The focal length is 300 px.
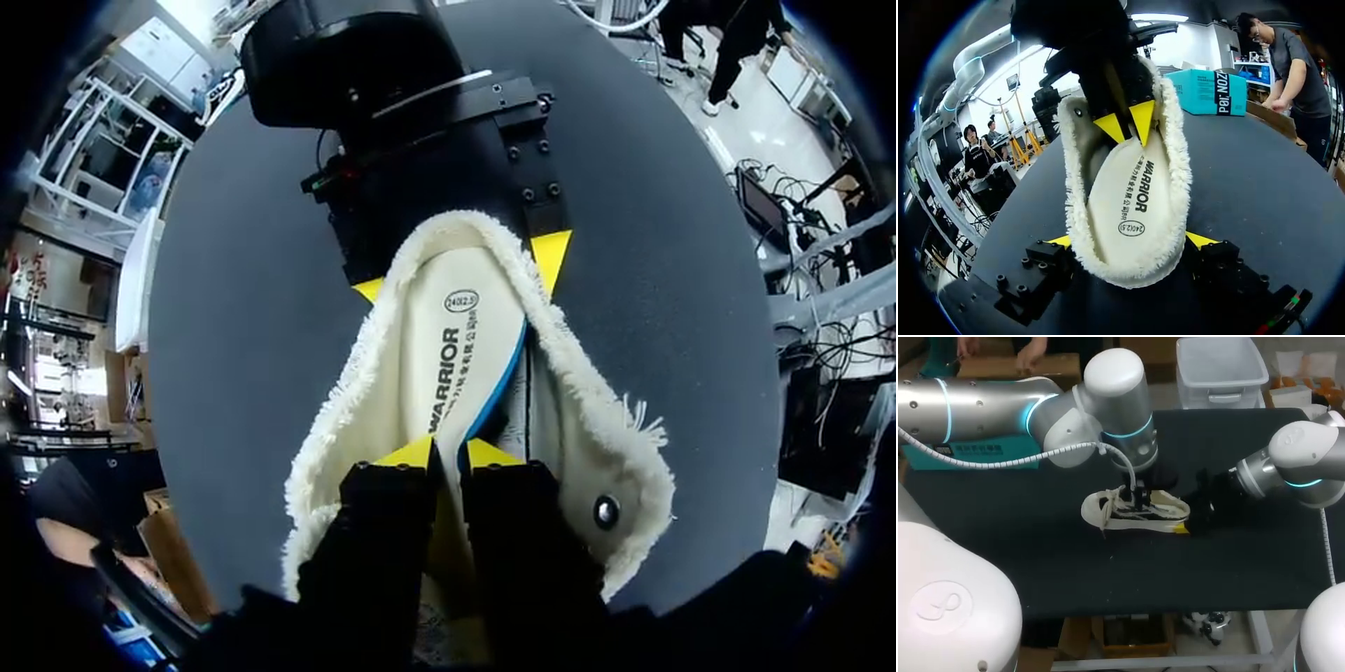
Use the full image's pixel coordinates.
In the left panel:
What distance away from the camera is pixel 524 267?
0.113 m

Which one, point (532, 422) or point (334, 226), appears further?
point (334, 226)

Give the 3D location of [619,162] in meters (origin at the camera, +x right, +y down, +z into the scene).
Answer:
(0.118, -0.117, 0.158)

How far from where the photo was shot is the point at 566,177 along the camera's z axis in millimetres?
165

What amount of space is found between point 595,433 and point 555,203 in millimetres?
96

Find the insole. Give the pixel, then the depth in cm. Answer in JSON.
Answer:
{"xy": [456, 364], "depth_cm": 11.2}

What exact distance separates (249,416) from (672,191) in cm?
36.4

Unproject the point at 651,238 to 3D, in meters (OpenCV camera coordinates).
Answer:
(0.126, -0.057, 0.149)

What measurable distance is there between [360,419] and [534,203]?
0.361 feet

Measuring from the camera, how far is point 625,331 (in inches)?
5.78

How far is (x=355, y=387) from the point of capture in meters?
0.095

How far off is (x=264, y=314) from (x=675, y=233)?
0.996ft

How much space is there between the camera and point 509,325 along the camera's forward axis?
111 millimetres

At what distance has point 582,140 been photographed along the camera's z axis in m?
0.166

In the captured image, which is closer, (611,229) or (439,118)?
(439,118)

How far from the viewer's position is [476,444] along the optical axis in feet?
0.293

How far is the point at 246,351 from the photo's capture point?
0.202m

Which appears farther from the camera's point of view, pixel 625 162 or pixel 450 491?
pixel 625 162
